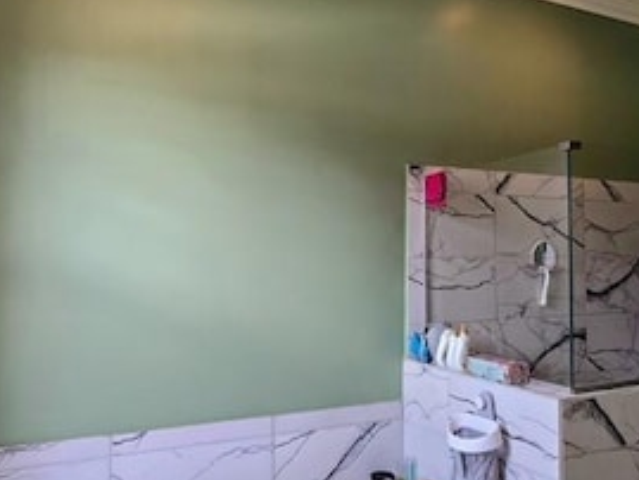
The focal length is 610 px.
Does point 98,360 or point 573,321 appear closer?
point 98,360

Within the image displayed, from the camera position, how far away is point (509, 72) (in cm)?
276

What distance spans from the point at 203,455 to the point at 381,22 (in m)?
1.78

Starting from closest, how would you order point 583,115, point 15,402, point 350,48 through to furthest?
point 15,402, point 350,48, point 583,115

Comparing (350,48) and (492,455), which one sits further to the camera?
(350,48)

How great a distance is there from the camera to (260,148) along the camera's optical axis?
222cm

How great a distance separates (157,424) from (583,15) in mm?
2675

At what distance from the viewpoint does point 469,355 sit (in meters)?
2.28

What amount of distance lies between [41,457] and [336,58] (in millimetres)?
1709

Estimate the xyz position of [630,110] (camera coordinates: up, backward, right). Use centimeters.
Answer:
(68, -310, 163)

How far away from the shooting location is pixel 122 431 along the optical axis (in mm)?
2026

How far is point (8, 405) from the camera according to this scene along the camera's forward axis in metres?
1.90

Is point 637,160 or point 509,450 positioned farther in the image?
point 637,160

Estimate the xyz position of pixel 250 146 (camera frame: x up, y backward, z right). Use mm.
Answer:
(338, -2203, -240)

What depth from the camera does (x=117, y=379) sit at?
2.02 metres

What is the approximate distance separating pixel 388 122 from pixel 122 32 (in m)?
1.05

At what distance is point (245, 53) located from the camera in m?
2.21

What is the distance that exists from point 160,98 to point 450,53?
1273 mm

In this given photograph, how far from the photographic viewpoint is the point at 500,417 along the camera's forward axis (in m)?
2.00

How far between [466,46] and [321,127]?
0.84 m

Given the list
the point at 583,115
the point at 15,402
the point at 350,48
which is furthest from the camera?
the point at 583,115

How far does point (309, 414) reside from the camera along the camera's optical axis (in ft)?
7.51

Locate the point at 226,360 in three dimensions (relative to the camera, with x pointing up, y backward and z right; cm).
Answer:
(-42, -216, -32)
